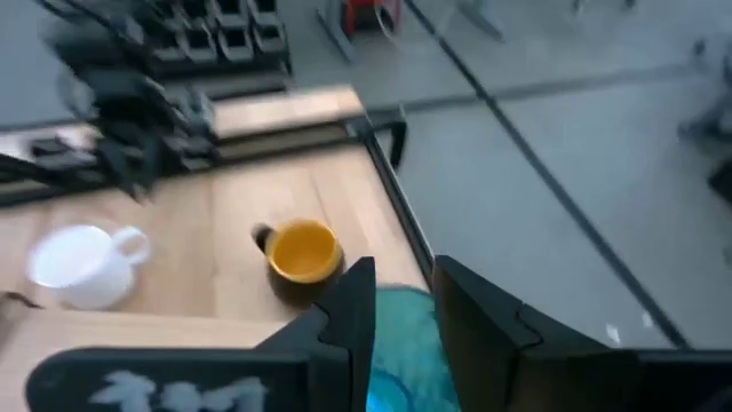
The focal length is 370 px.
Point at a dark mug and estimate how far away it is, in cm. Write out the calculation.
Position in the image: (301, 247)
Endpoints: (267, 271), (339, 244)
Span in the image = √((339 - 267)² + (271 - 244)²) = 77 px
Actual span ≈ 9.2 cm
Depth = focal length × actual span / span in the image = 370 × 9.2 / 77 = 44.2 cm
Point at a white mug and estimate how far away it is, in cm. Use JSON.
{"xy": [80, 264], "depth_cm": 44.9}
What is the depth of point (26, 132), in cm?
67.3
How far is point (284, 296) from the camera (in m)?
0.480
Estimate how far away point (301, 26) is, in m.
2.561
